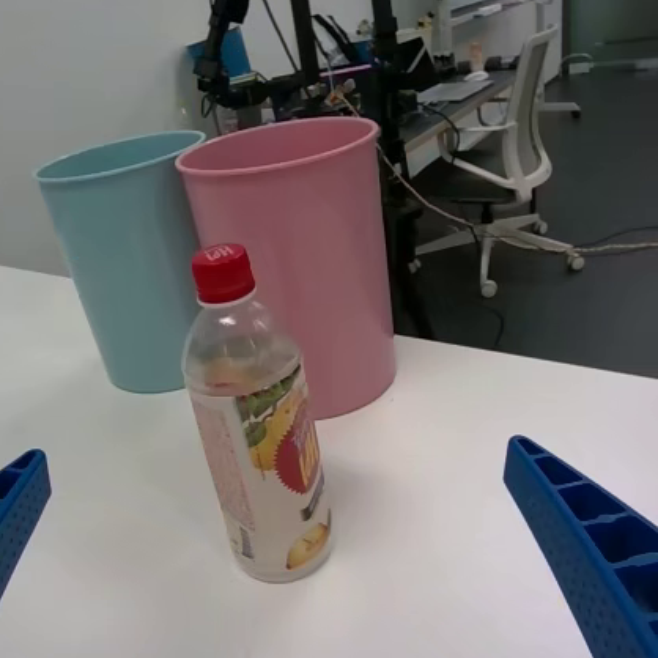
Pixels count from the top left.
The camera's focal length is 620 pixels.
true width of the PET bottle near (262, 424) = 6 cm
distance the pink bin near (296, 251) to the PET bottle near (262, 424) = 16 cm
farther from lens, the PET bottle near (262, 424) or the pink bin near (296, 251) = The pink bin
